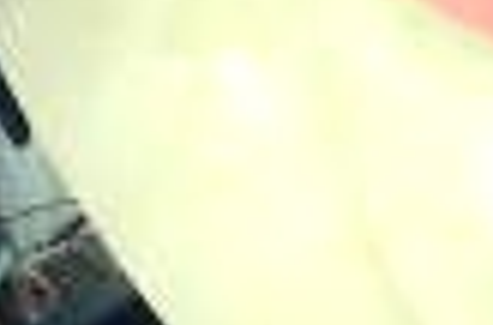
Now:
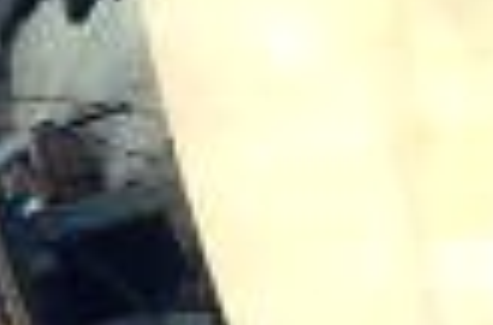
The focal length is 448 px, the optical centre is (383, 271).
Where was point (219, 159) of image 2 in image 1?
[86, 167]
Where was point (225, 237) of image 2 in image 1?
[118, 233]
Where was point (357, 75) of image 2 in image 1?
[116, 31]
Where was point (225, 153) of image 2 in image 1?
[86, 159]
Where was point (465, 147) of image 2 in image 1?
[187, 29]
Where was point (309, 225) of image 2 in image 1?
[148, 178]
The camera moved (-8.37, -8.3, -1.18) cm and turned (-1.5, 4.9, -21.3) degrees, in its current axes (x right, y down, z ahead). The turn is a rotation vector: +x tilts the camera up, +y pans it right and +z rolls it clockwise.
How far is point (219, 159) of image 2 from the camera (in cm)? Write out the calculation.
Match in image 1: (86, 167)
Lens distortion: too large to triangulate
Estimated depth ≈ 26.1 cm
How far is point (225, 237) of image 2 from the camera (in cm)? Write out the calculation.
Match in image 1: (118, 233)
Lens distortion: too large to triangulate
Estimated depth ≈ 28.2 cm
